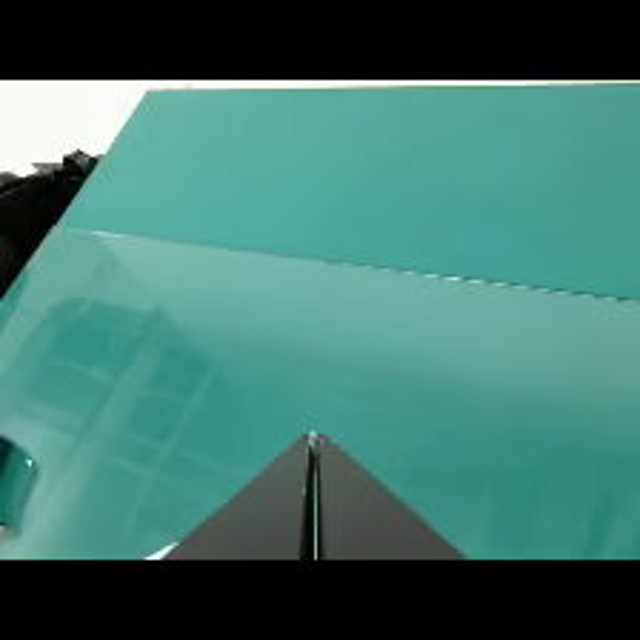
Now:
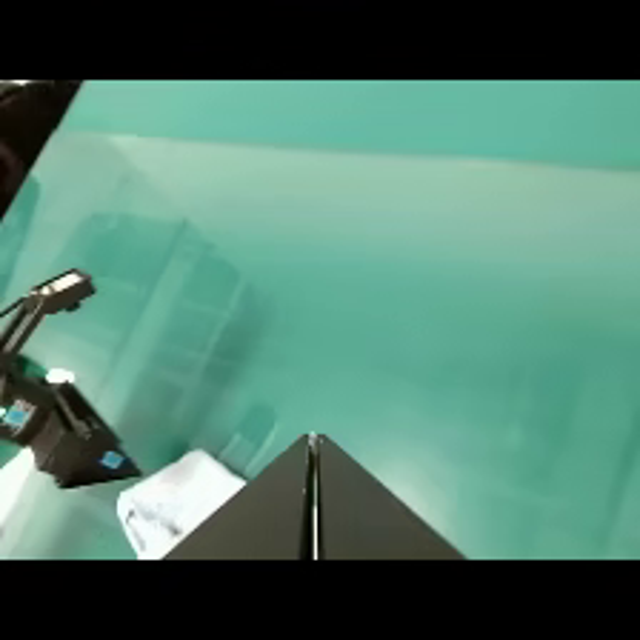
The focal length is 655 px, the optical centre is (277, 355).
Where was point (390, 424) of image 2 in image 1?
hidden
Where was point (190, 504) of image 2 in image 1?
hidden
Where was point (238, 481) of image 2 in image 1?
hidden
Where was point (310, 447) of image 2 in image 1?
on the gripper
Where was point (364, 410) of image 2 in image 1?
hidden
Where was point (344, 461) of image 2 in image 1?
on the gripper
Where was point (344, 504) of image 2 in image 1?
on the gripper
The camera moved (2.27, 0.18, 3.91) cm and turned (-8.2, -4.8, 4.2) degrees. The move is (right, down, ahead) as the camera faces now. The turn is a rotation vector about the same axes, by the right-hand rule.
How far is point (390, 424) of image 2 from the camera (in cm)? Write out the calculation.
Same point in image 1: hidden, so can't triangulate
Estimated depth ≈ 58.9 cm
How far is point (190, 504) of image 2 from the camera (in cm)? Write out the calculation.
Same point in image 1: hidden, so can't triangulate
Estimated depth ≈ 64.3 cm
